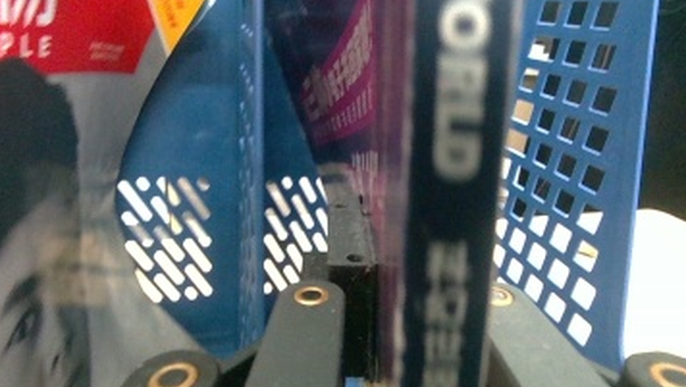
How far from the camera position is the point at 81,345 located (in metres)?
0.169

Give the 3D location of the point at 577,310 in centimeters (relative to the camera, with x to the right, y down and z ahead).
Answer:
(12.0, 6.1, 21.4)

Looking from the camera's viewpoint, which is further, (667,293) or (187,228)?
(667,293)

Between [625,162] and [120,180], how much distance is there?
0.253 m

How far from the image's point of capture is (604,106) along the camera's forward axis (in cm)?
20.7

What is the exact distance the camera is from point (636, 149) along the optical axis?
0.185m

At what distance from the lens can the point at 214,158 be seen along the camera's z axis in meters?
0.239

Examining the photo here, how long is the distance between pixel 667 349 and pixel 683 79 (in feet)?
4.614

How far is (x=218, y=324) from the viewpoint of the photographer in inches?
11.20

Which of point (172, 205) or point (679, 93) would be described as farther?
point (679, 93)

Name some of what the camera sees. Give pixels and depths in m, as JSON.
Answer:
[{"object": "red-titled magazine", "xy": [31, 195], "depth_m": 0.131}]

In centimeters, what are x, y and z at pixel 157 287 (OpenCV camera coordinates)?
(-11.8, 6.0, 26.1)

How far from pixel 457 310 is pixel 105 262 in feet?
0.674

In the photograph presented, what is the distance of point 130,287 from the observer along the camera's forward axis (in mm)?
233

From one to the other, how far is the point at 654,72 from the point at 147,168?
175.5 cm

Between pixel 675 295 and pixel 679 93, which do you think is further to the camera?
pixel 679 93

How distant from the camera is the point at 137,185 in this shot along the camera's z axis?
0.761 ft

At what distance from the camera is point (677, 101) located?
1.403 meters
